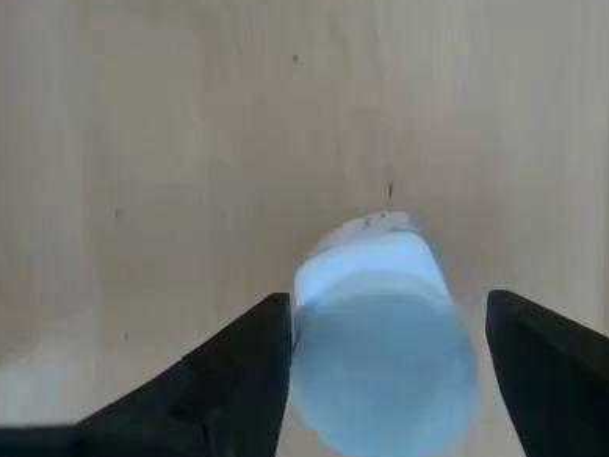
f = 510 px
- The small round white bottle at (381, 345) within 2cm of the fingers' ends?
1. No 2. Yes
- 2
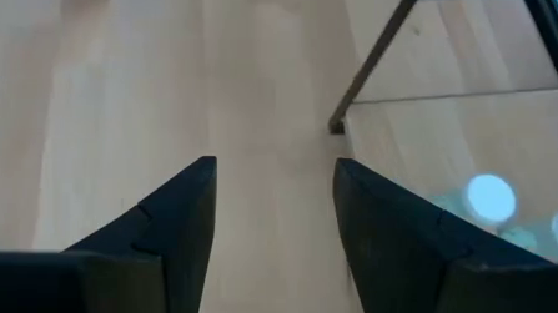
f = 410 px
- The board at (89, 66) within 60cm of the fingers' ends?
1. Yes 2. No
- 1
